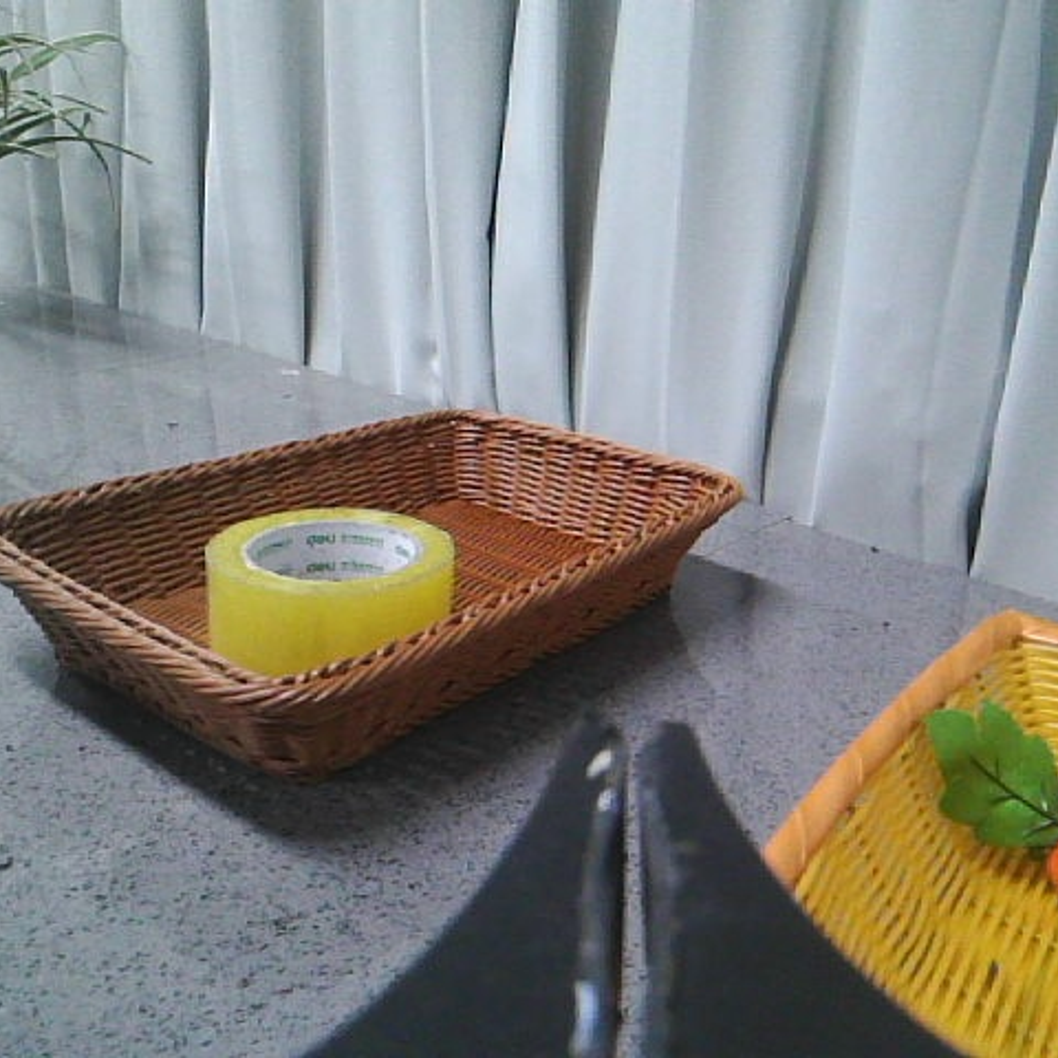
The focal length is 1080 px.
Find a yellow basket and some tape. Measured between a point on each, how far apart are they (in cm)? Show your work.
Yellow basket: pixel (957, 924), depth ≈ 36.6 cm
Tape: pixel (320, 585), depth ≈ 45.6 cm
Offset across the image ≈ 26.3 cm
Depth offset = 45.6 - 36.6 = 9.0 cm
Total distance = √(offset across the image² + depth offset²) = √(26.3² + 9.0²) = 27.8 cm
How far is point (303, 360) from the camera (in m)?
1.107
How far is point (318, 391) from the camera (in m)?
1.005
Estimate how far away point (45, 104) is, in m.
1.206
